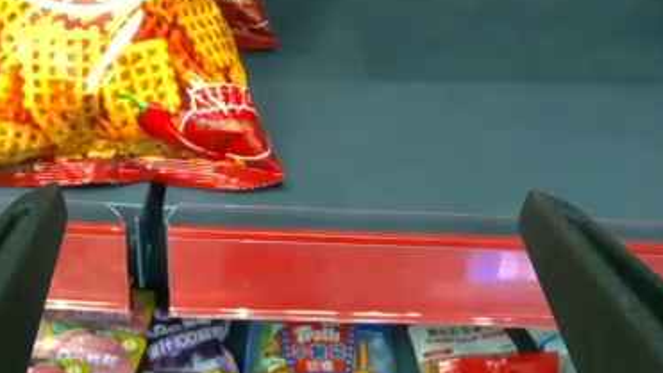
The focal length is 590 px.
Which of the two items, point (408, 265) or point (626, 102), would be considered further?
point (626, 102)

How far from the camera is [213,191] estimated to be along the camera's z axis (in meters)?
0.244

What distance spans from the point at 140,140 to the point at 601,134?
0.236m

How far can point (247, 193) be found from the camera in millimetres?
247

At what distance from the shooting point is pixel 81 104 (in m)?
0.220

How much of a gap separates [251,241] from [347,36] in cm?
19.8

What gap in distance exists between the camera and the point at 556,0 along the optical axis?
0.449 metres

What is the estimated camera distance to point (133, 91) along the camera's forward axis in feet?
0.732

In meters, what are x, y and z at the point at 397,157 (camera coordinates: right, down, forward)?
(0.031, -0.014, 0.295)

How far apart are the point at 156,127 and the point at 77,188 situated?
0.157ft

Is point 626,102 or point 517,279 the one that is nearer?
point 517,279

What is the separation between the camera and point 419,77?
1.169ft

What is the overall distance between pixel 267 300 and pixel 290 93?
0.435 ft

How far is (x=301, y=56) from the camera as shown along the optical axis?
36.5 centimetres

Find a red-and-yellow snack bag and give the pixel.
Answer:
(102,54)

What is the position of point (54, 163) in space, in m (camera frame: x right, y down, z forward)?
(-0.118, -0.010, 0.238)

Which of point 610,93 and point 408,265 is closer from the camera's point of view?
point 408,265

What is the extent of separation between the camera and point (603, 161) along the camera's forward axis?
0.310 meters
